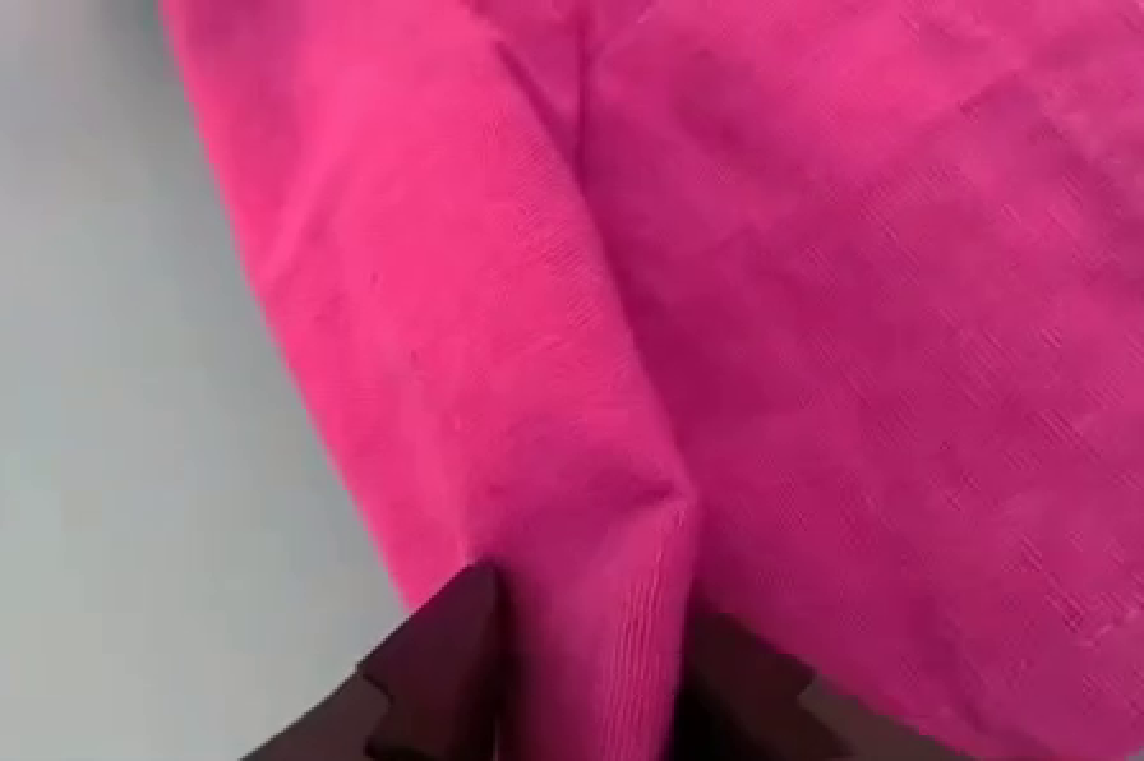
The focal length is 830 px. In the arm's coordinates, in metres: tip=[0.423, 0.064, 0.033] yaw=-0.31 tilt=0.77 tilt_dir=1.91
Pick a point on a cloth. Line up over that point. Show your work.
Cloth: at (772, 289)
Going straight down, the gripper lands at: (559, 603)
Error right in the image ≈ 0.027 m
Error up in the image ≈ 0.048 m
Image right, in the arm's axes = (cos(yaw), sin(yaw)) = (cos(-0.31), sin(-0.31)) = (0.952, -0.305)
Image up, in the arm's axes = (-sin(yaw), cos(yaw)) = (0.305, 0.952)
Move = error right · image right + error up · image up = 0.027 · (0.952, -0.305) + 0.048 · (0.305, 0.952) = (0.040, 0.037) m
New position = tip + move = (0.423, 0.064) + (0.040, 0.037) = (0.463, 0.101) m
Distance to move = √(0.040² + 0.037²) = 0.054 m
Lined up before the move (within 0.02 m)? 0.054 ≥ 0.02, so no
